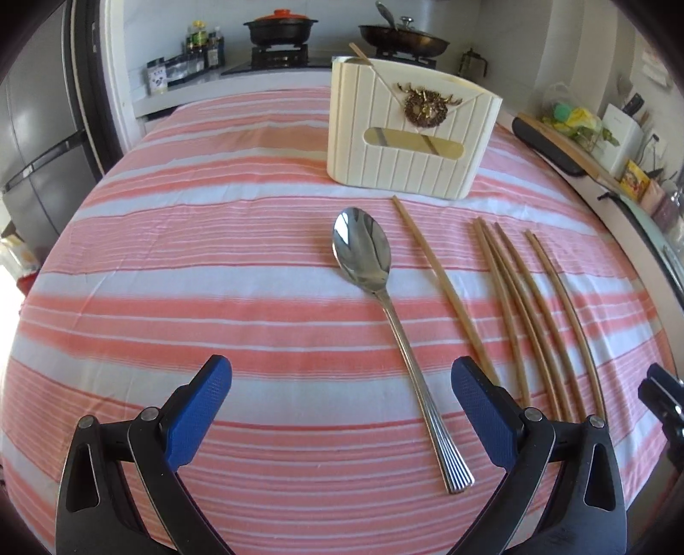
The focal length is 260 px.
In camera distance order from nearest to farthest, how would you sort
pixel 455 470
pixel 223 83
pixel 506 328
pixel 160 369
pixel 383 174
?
pixel 455 470 < pixel 160 369 < pixel 506 328 < pixel 383 174 < pixel 223 83

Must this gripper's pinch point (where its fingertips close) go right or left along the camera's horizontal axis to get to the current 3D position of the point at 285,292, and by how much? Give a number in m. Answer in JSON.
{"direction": "left", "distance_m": 0.035}

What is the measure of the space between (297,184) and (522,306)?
23.2 centimetres

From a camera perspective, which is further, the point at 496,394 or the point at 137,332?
the point at 137,332

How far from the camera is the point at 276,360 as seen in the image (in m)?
0.14

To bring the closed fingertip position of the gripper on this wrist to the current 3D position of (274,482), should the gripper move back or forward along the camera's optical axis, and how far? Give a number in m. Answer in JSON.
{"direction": "back", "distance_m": 0.030}

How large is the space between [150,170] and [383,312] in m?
0.35

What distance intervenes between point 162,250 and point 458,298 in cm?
23.7

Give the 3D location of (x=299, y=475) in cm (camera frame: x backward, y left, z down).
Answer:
(-10.4, 2.0, 9.6)

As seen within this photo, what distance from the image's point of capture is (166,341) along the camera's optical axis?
140mm

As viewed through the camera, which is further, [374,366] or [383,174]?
[383,174]

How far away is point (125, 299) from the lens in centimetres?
15.3

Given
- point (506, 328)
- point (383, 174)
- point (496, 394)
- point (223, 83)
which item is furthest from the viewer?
point (223, 83)

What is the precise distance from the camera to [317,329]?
0.16 metres

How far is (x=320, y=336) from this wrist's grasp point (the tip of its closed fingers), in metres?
0.03

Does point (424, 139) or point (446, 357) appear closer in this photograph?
point (446, 357)

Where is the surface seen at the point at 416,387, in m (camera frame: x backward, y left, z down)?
(-0.137, -0.044, 0.059)

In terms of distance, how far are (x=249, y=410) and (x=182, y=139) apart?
0.41 metres

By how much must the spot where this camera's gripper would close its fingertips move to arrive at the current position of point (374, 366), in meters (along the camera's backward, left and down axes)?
(-0.014, -0.020, 0.013)

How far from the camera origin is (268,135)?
0.32 m

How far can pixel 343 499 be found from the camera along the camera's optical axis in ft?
0.32

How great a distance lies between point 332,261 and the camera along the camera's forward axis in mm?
191

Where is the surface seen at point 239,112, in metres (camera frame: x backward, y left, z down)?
(-0.403, 0.192, -0.328)

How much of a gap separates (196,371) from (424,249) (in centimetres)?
18.2

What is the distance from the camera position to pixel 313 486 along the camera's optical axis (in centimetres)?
10.1

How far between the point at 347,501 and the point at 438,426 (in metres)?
0.06

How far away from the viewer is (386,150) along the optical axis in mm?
220
